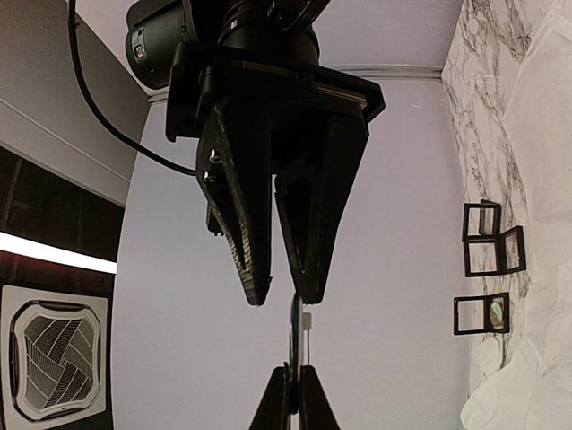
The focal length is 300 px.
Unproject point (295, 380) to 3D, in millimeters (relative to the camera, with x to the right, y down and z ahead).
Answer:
(3, 51, 83)

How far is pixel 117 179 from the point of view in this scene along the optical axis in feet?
6.857

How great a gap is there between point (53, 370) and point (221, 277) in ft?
5.659

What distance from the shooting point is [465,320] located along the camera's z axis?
56.7 cm

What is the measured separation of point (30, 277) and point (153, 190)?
4.960ft

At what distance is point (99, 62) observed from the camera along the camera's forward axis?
1.716 m

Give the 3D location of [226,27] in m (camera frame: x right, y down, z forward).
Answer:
(-0.035, -0.108, 0.149)

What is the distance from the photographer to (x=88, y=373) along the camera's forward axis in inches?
65.59

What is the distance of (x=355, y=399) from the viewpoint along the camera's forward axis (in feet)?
1.899

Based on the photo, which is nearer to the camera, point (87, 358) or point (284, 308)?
point (284, 308)

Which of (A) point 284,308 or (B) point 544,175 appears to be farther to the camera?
(A) point 284,308

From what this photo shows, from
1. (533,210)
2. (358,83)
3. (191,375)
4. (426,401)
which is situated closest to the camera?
(358,83)

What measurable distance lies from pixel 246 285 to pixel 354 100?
0.092m

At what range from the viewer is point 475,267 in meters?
0.551

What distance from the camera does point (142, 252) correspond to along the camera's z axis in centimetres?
78.8

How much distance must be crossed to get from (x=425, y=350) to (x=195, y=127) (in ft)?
2.156

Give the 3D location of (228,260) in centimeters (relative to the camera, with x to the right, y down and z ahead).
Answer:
(-14.2, 11.2, 72.7)

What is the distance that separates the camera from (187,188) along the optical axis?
81.2 cm

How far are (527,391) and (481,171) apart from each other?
41.7 cm

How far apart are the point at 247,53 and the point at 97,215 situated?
262.5cm

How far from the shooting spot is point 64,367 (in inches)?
57.88

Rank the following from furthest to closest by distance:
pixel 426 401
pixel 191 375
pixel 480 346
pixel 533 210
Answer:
pixel 191 375, pixel 426 401, pixel 480 346, pixel 533 210

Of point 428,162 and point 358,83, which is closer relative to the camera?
point 358,83
